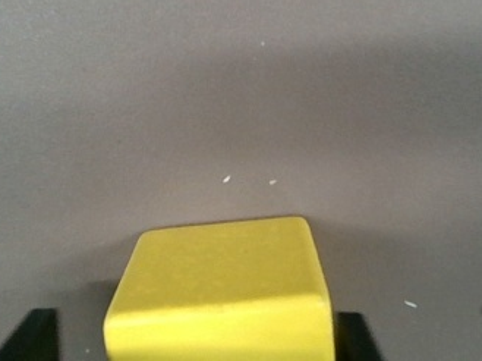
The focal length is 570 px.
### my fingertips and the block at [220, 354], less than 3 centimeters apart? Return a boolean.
false

